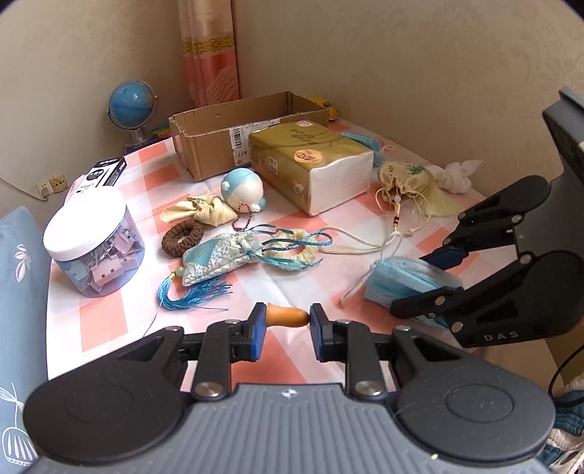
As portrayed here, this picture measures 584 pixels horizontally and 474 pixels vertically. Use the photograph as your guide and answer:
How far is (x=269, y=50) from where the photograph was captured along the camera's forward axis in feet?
2.089

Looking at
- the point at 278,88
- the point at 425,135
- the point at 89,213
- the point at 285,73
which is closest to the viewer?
the point at 89,213

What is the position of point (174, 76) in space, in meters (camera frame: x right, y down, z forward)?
(-0.537, -0.794, 1.014)

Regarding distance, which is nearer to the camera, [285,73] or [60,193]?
[285,73]

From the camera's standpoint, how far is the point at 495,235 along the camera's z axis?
0.503 ft

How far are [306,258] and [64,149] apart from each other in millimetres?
1323

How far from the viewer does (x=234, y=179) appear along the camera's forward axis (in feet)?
0.920

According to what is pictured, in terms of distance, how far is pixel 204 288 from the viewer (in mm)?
227

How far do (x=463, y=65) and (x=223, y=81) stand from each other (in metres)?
0.800

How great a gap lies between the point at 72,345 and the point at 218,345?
216 mm

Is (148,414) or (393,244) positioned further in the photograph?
(393,244)

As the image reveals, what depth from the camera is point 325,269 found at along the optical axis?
0.242m

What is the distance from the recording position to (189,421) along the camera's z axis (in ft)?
0.158

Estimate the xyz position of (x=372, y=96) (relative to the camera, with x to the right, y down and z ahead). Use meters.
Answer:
(0.160, -0.283, 0.445)

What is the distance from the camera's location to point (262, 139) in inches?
12.29

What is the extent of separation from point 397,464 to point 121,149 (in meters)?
1.423

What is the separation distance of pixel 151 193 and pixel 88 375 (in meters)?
0.348

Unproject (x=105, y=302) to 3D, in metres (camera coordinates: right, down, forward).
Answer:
(-0.181, 0.056, 0.220)

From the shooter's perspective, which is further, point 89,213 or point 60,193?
point 60,193

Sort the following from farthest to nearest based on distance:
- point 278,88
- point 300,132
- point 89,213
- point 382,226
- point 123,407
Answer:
point 278,88
point 300,132
point 382,226
point 89,213
point 123,407

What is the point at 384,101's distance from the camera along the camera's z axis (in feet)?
1.407

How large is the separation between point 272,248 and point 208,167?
181mm

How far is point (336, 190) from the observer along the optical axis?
0.953 ft
